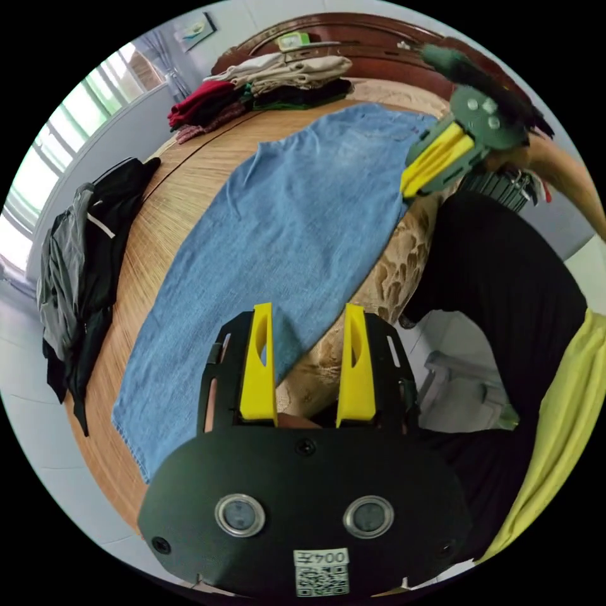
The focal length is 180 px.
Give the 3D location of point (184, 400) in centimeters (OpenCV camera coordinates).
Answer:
(-24.8, 18.8, 28.8)

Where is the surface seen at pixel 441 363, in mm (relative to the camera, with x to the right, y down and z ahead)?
(778, 309, 810)

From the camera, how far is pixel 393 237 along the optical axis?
310 mm

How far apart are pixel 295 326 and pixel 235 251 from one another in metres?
0.209

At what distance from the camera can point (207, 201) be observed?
0.458 metres

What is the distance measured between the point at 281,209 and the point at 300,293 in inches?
8.14

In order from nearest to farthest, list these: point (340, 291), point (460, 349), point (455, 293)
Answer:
point (340, 291) → point (455, 293) → point (460, 349)

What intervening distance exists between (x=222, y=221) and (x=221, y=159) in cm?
47.1

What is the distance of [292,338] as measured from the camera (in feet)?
0.910

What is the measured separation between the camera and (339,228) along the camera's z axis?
315mm

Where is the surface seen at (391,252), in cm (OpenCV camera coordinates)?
(16.6, -10.8, 30.8)

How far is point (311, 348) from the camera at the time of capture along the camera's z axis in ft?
0.880

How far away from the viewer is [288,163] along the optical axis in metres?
0.404

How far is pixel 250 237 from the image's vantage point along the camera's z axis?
35.1 centimetres

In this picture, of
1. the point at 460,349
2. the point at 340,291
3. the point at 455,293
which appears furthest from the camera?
the point at 460,349

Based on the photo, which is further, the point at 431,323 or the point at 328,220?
the point at 431,323

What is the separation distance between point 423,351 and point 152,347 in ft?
4.416

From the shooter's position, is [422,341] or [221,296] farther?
[422,341]

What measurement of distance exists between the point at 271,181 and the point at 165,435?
680 millimetres

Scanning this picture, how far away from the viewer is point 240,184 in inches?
15.96

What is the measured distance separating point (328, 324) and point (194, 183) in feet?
2.486

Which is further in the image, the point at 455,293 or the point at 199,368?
the point at 455,293

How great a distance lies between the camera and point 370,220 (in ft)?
1.011
